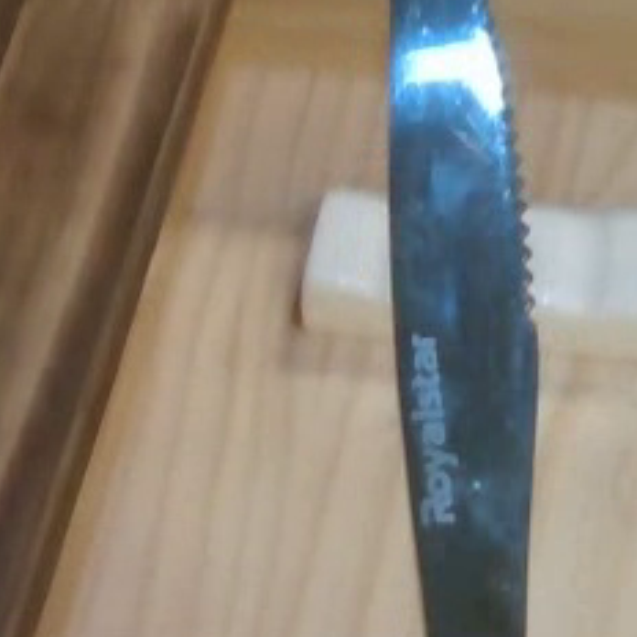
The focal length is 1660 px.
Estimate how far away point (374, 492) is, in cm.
48.1
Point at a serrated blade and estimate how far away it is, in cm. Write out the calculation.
Pixel: (459, 259)
Edges: (394, 322), (528, 311)
Span in the image = √((528 − 394)² + (322 − 311)²) = 134 px
Real span ≈ 1.4 cm
Distance = focal length × real span / span in the image = 1660 × 1.4 / 134 = 17.3 cm
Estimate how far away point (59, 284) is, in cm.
39.3
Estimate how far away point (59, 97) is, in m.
0.422
